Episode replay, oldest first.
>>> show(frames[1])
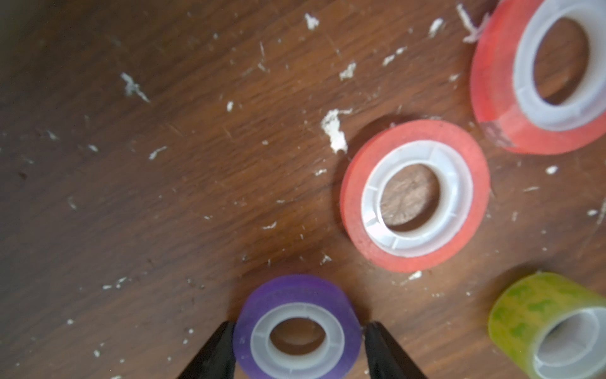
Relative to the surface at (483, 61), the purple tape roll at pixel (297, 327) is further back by 0.9 inches.
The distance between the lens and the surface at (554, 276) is 3.6 inches.
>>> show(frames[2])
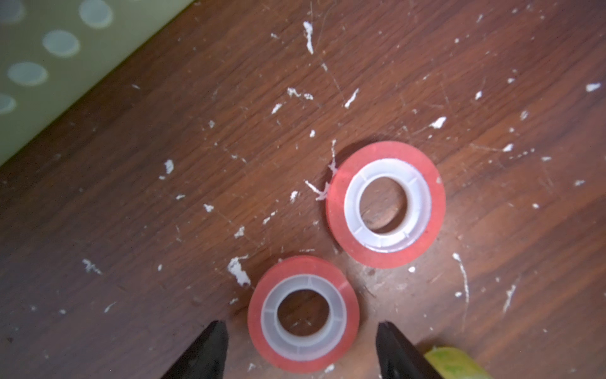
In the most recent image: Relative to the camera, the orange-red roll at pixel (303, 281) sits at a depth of 3.9 inches.
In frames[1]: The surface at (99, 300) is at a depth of 3.4 inches.
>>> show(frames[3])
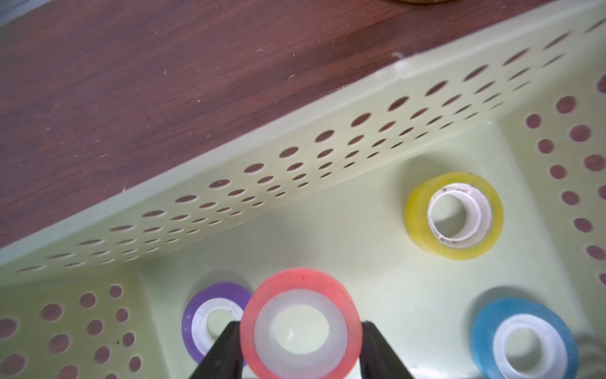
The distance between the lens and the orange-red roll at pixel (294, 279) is 3.2 inches.
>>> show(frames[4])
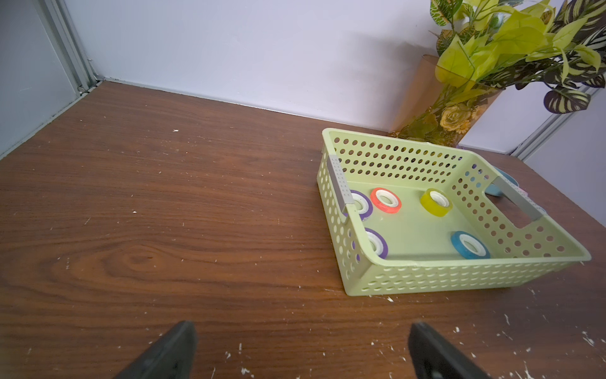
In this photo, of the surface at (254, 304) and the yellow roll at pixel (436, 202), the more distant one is the yellow roll at pixel (436, 202).
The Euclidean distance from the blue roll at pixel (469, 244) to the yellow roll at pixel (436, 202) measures 3.0 inches.
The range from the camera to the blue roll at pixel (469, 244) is 13.5 inches.
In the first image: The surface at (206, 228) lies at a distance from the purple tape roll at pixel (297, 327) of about 2.1 inches.
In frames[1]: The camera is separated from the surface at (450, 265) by 3.6 inches.
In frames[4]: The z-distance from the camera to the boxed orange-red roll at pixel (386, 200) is 14.5 inches.
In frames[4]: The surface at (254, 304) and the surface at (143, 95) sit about 18.1 inches from each other.
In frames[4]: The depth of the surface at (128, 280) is 8.0 inches.
